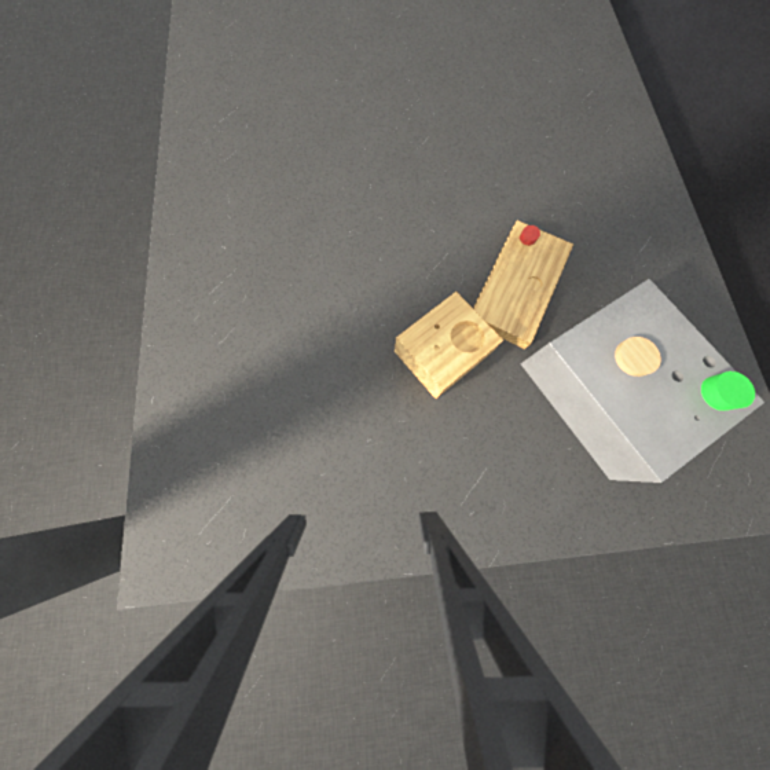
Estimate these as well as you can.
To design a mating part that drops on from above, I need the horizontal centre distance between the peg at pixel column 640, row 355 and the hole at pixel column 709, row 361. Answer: 7 cm
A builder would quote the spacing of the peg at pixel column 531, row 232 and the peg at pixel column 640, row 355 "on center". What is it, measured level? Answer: 19 cm
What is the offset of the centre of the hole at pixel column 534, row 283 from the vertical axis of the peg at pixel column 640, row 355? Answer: 13 cm
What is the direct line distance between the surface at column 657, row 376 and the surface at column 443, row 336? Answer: 21 cm
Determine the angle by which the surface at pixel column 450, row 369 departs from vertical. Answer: 89 degrees
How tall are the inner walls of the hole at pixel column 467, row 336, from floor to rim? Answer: 1 cm
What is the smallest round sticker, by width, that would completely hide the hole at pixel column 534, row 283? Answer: 2 cm
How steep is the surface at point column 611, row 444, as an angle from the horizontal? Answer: 90 degrees
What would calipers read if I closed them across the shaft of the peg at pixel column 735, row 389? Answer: 3 cm
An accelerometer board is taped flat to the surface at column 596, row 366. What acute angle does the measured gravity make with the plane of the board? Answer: 90 degrees
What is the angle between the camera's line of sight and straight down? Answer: 14 degrees
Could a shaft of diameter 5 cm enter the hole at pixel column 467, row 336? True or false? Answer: false
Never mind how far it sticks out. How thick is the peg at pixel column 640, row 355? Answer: 4 cm
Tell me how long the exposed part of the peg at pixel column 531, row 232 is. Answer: 1 cm
